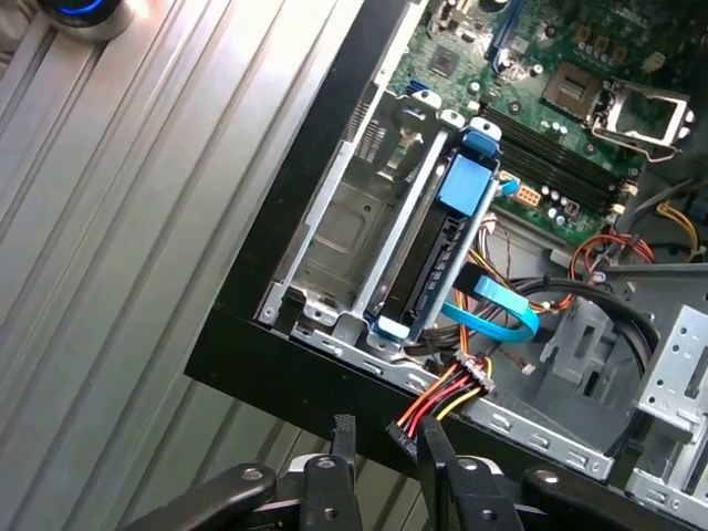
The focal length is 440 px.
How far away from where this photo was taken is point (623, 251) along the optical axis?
34.6 centimetres

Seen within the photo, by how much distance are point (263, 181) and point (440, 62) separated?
0.602 feet

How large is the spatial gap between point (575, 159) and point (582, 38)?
0.108 m

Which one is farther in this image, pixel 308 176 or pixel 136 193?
pixel 136 193

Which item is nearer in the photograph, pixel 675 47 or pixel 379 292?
pixel 379 292

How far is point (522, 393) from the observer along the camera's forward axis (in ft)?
1.270

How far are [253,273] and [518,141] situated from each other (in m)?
0.275

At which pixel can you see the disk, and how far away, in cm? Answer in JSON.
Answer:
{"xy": [434, 261], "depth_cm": 23.1}

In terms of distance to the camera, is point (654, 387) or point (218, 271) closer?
point (654, 387)

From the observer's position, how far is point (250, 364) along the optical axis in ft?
0.667

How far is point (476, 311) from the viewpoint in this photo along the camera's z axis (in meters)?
0.326

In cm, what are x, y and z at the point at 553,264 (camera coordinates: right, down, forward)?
(17.9, -0.6, 39.1)

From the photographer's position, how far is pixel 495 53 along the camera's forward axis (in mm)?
373

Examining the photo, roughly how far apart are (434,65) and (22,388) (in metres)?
0.444

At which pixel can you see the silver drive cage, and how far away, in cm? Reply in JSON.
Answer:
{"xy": [343, 227], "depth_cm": 38.2}

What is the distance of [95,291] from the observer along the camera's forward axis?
37.0 cm

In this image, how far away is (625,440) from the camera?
9.10 inches

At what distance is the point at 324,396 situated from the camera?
206mm

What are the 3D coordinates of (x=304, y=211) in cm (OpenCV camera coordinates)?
(-2.3, -2.8, 20.6)
